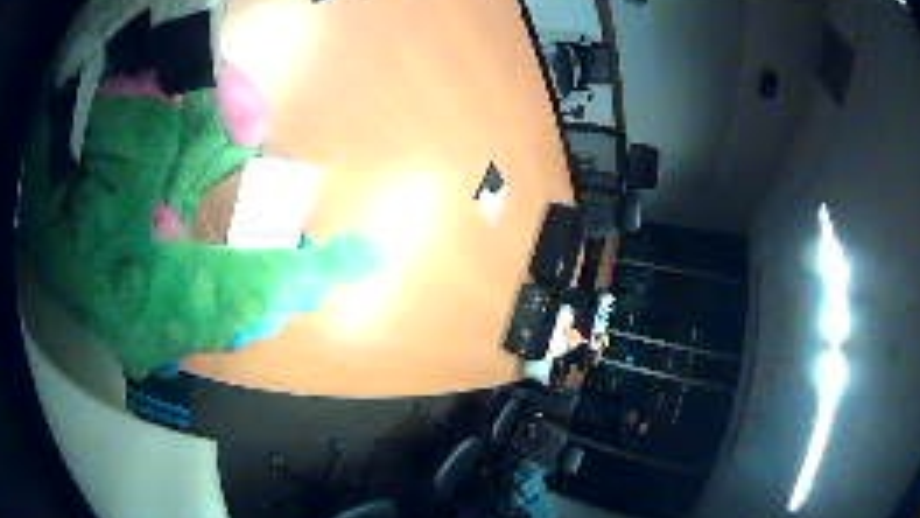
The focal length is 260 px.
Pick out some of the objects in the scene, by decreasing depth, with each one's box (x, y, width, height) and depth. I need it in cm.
1. black office chair: [490, 392, 35, 56]; 212.9 cm
2. black office chair: [430, 438, 56, 70]; 151.5 cm
3. small black object: [626, 144, 35, 45]; 130.9 cm
4. small black object: [528, 203, 56, 87]; 124.5 cm
5. small black object: [504, 284, 52, 76]; 115.6 cm
6. small black object: [476, 161, 28, 39]; 86.5 cm

